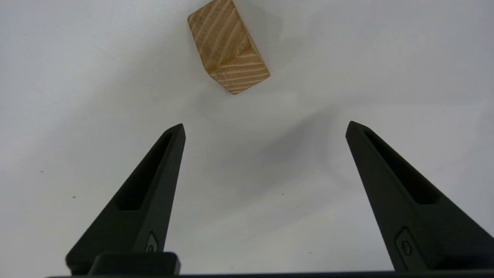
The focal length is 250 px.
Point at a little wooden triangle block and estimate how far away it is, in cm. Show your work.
Pixel: (227, 46)
Edges: (200, 59), (249, 34)
Size in the image = sqrt((249 - 200)**2 + (59 - 34)**2) = 55 px
Actual size ~ 2.6 cm
Depth = focal length * actual size / size in the image = 250 * 2.6 / 55 = 11.8 cm
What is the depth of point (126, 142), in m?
0.167
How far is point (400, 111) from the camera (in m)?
0.157
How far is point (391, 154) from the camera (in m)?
0.098
